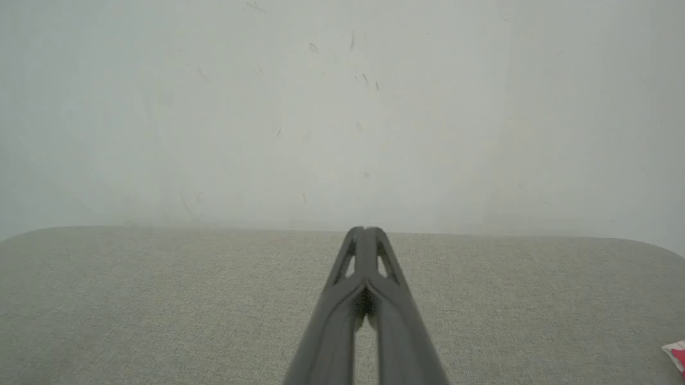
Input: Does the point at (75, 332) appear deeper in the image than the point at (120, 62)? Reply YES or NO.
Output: NO.
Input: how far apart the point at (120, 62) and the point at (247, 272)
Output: Close to 45.4 centimeters.
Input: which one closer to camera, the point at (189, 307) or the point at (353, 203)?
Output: It looks like the point at (189, 307) is nearer.
